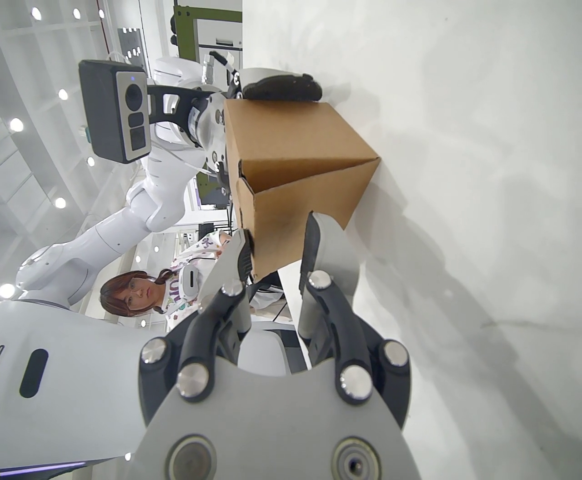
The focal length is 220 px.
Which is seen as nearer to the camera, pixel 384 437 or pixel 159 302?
pixel 384 437

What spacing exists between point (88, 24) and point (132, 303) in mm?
7462

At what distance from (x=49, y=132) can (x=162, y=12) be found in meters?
3.88

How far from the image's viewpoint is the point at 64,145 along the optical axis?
4.14 m

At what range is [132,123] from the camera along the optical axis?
0.551ft

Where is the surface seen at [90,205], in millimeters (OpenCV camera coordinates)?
(-4486, -458, 4801)

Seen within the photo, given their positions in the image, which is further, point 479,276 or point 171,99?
point 171,99

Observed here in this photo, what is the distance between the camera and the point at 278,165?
0.353 ft

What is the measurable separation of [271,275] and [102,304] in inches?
27.96

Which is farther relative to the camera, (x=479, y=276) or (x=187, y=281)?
(x=187, y=281)

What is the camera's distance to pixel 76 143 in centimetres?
443.2

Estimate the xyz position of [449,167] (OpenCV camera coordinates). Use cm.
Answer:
(6.5, -2.3, 8.3)

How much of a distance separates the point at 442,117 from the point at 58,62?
22.290ft

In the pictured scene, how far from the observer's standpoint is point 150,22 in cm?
493.5

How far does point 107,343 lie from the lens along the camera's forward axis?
368mm

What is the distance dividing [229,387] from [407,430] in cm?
13.7

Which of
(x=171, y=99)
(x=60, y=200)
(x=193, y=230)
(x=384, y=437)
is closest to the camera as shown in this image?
(x=384, y=437)

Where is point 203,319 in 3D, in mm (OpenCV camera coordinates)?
(-28, 32, 72)

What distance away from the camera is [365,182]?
13.1 cm

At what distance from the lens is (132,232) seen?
50.8 cm

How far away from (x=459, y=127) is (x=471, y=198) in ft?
0.09

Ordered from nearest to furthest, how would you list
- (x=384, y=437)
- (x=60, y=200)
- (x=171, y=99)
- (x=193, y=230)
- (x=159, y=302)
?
(x=384, y=437) < (x=171, y=99) < (x=159, y=302) < (x=60, y=200) < (x=193, y=230)

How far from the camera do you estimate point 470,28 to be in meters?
0.07
